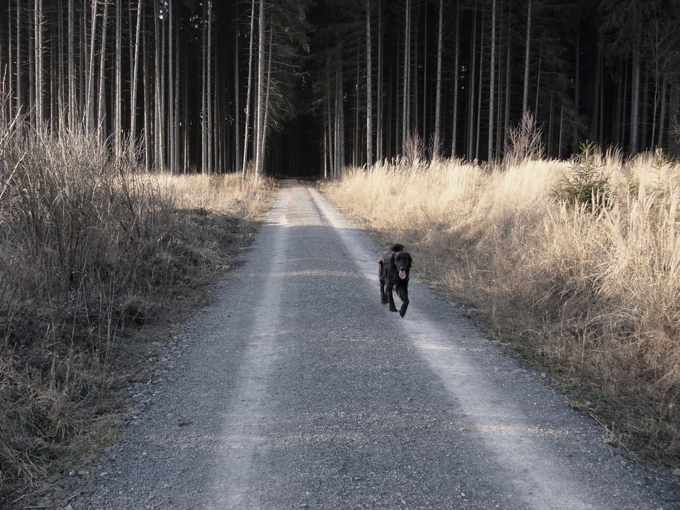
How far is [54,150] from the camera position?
21.9ft

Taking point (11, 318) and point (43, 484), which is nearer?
point (43, 484)

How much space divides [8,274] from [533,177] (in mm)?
11091

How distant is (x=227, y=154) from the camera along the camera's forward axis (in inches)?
1670

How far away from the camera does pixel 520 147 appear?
48.5 ft

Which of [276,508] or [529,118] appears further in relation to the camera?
[529,118]

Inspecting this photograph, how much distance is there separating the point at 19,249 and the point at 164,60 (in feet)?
98.6

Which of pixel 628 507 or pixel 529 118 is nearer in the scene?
pixel 628 507

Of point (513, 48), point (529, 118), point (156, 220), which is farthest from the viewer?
point (513, 48)

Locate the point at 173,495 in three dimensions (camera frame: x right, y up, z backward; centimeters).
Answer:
(-98, -143, -278)

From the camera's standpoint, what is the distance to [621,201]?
26.8 feet

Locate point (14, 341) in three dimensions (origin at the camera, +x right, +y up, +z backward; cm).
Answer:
(-293, -78, -424)

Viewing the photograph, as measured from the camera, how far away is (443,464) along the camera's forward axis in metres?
3.13

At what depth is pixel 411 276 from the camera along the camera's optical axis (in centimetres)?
891

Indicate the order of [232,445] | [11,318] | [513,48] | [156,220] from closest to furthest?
[232,445], [11,318], [156,220], [513,48]

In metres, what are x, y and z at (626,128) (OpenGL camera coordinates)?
(22.43, 9.90, -37.51)

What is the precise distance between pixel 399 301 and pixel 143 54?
27.2 meters

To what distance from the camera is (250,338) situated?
17.9 ft

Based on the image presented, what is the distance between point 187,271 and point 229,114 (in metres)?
37.5

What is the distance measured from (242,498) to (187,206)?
11329 mm

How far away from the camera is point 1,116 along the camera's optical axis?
5.59m

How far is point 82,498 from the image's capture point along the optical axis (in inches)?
109

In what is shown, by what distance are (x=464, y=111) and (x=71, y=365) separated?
4150cm
